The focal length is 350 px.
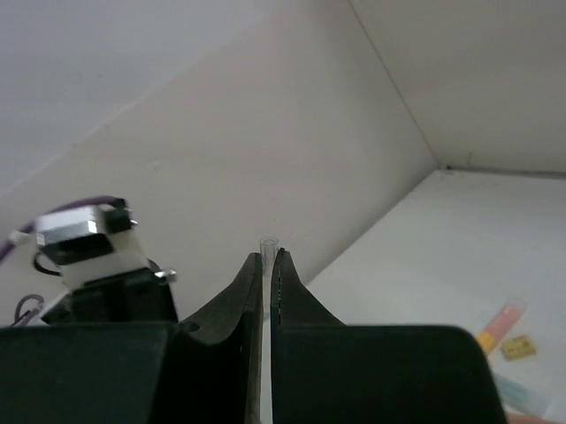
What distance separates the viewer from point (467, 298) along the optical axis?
555 mm

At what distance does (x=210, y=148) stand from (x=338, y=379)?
29.87 inches

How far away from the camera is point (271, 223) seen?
0.83 m

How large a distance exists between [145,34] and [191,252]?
46.1 centimetres

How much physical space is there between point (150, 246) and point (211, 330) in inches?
28.48

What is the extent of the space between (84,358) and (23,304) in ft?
2.69

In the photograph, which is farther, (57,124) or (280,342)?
(57,124)

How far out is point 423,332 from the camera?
0.109 ft

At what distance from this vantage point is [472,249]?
631mm

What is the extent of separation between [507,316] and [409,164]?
536 mm

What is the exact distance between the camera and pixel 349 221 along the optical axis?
0.90 metres

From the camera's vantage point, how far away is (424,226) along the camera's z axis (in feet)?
2.52

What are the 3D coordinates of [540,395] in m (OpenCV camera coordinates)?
(0.292, 0.207, 0.395)

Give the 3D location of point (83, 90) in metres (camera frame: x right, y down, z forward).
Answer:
(-0.394, -0.243, 0.677)

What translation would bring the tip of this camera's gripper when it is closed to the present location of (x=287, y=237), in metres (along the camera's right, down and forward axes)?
(0.013, 0.036, 0.700)

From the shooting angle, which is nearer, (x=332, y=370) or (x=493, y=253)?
(x=332, y=370)

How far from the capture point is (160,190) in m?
0.73

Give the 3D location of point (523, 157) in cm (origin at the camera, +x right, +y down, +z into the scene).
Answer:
(49.2, -11.7, 71.0)

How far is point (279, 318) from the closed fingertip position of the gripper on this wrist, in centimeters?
7.0

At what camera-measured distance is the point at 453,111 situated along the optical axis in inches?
30.98

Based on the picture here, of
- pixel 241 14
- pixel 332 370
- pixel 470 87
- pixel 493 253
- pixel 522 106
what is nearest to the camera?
pixel 332 370

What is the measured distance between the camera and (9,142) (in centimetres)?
64.7

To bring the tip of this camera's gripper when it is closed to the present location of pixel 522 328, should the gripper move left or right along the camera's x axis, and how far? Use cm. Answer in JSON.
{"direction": "right", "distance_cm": 32.6}

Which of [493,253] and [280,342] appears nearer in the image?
[280,342]

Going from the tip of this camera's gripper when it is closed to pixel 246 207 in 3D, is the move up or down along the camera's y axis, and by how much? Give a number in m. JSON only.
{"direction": "up", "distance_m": 0.036}

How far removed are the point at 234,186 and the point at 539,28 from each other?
1.986ft

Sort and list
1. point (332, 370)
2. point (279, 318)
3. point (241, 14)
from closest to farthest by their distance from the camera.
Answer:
point (332, 370) < point (279, 318) < point (241, 14)
